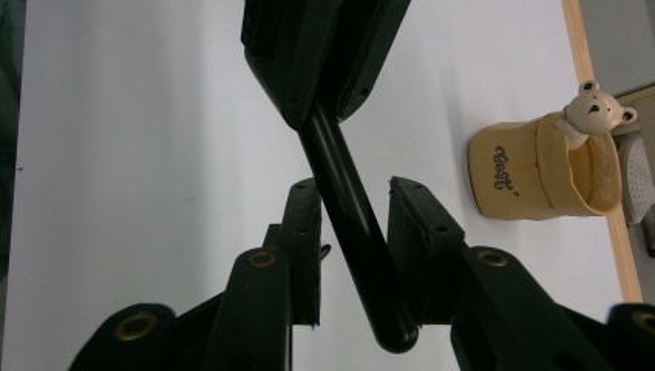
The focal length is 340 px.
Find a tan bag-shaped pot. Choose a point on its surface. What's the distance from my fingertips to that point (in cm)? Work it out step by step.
Where the fingertips would meet: at (353, 205), depth ≈ 11.2 cm
Tan bag-shaped pot: at (538, 181), depth ≈ 22.6 cm
Ahead = object depth - fingertip depth = 22.6 - 11.2 = 11.4 cm
Right of the fingertips ≈ 13.5 cm
Down from the fingertips ≈ -0.9 cm
Distance = √(ahead² + right² + down²) = √(11.4² + 13.5² + (-0.9)²) = 17.7 cm
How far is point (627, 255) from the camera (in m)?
0.420
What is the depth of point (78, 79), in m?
0.163
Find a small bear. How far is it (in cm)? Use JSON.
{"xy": [593, 113], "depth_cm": 20.3}
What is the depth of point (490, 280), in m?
0.061
